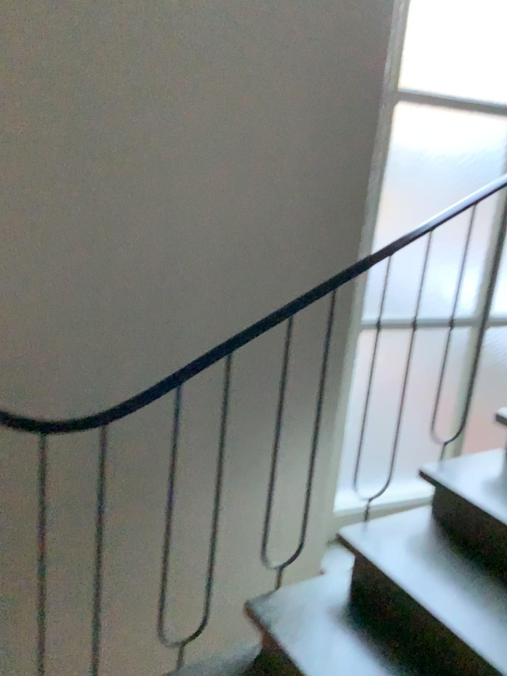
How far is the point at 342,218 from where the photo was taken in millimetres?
1989

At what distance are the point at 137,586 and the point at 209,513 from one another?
35cm

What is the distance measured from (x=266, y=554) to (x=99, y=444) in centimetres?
80

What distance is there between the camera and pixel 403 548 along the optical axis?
1938 mm

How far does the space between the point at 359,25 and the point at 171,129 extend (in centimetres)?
65

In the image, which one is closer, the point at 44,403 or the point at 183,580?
the point at 44,403

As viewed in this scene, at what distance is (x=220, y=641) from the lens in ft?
7.44

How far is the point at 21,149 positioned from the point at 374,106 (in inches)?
41.4

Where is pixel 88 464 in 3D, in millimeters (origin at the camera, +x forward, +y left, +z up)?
(1892, 506, -387)

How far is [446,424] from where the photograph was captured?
9.12 feet

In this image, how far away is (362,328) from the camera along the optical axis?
73.7 inches

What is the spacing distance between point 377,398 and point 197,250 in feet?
3.66

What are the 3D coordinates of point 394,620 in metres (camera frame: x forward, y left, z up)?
(1.76, -0.40, -0.80)

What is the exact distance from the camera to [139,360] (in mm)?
1861

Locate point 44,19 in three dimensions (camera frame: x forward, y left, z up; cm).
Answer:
(150, 51, 78)

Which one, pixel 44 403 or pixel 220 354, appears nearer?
pixel 44 403

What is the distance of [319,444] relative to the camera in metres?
2.23

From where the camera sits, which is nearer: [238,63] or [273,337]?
[238,63]

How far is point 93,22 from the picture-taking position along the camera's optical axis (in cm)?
154

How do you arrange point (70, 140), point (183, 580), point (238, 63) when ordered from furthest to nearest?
point (183, 580) > point (238, 63) > point (70, 140)

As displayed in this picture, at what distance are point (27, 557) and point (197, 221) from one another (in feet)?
3.73

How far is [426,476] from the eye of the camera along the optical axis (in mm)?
2026

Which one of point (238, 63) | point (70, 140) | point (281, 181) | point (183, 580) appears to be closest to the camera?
point (70, 140)
